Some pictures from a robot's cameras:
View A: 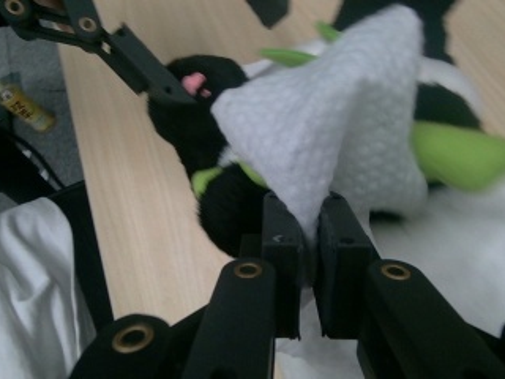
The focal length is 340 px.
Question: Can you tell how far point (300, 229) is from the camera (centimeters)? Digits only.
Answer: 8.7

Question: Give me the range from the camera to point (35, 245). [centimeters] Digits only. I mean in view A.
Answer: 32.7

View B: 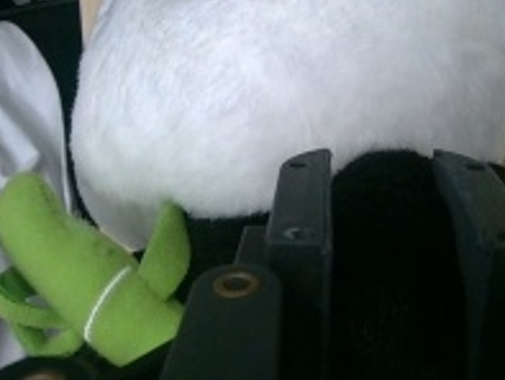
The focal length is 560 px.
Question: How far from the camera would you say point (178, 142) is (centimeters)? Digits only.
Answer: 12.1

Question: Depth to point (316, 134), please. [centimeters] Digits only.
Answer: 11.6

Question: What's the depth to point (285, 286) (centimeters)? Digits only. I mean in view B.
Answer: 7.5

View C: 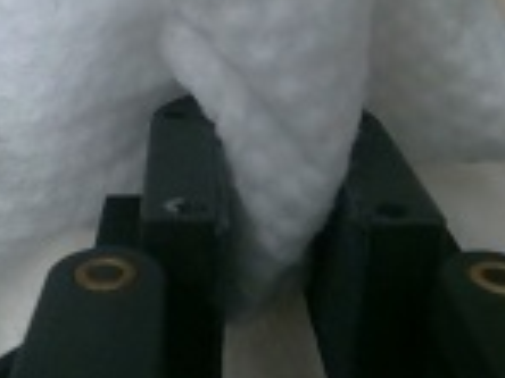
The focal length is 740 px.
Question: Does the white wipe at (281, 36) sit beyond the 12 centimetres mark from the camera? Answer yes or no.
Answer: No

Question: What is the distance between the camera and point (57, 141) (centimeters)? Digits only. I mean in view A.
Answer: 114.1

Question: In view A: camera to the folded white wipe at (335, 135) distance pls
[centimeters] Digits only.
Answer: 8.5

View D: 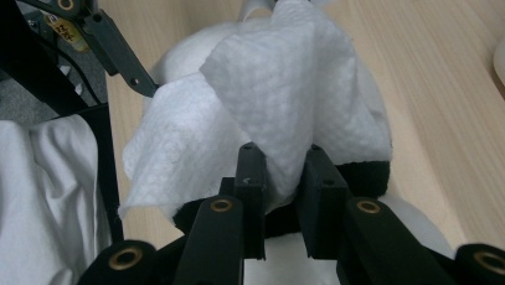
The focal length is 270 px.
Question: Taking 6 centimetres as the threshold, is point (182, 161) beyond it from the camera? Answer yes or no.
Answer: Yes

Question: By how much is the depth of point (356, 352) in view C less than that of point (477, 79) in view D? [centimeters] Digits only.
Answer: 15.9

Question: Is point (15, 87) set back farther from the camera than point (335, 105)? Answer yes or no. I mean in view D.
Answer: Yes

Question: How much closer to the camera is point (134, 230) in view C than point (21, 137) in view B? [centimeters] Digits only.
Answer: 27.8

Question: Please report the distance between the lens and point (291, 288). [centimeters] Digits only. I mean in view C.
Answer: 9.6

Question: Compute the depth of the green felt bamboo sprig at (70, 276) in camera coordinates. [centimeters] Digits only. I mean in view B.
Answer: 11.1

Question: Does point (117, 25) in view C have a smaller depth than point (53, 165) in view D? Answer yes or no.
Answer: Yes

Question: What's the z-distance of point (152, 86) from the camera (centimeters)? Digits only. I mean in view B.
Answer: 13.8

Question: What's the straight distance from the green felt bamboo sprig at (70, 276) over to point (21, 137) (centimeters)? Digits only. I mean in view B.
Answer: 27.8

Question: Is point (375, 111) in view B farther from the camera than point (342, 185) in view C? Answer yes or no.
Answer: Yes

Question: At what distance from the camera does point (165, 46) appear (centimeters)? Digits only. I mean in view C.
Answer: 8.9

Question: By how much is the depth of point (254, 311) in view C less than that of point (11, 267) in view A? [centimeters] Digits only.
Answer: 20.9

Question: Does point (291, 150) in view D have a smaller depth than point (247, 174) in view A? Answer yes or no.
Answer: Yes

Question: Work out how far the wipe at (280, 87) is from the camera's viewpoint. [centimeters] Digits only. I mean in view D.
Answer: 7.8

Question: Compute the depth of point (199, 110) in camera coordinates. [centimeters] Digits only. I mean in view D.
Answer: 9.4

